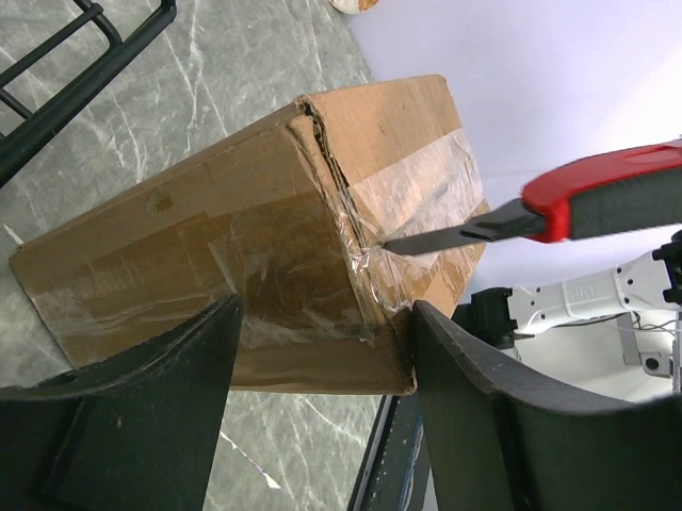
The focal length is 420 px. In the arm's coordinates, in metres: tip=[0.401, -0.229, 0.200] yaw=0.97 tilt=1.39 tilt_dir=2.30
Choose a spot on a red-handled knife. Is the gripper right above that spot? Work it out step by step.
Red-handled knife: at (597, 192)
Going straight down, the gripper lands at: (323, 307)
Error right in the image ≈ 0.003 m
Error up in the image ≈ 0.018 m
Image right, in the arm's axes = (cos(yaw), sin(yaw)) = (cos(0.97), sin(0.97)) = (0.565, 0.825)
Image up, in the arm's axes = (-sin(yaw), cos(yaw)) = (-0.825, 0.565)
Move = error right × image right + error up × image up = 0.003 × (0.565, 0.825) + 0.018 × (-0.825, 0.565) = (-0.013, 0.013) m
New position = tip + move = (0.401, -0.229) + (-0.013, 0.013) = (0.388, -0.216) m
Distance to move = √((-0.013)² + 0.013²) = 0.018 m
Lined up (within 0.02 m)? 0.018 < 0.02, so yes
